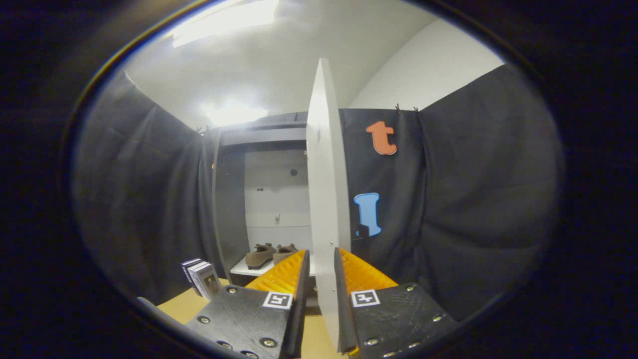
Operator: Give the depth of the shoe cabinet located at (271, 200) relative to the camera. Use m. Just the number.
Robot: 0.796
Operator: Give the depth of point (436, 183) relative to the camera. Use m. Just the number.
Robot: 0.817
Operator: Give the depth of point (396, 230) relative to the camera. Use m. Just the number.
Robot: 0.881
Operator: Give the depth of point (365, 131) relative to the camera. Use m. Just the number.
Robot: 0.990
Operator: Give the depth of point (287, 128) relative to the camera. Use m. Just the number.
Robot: 0.571
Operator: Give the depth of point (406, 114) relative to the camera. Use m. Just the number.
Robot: 0.964
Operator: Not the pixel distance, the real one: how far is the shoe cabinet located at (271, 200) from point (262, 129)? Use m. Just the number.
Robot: 0.406
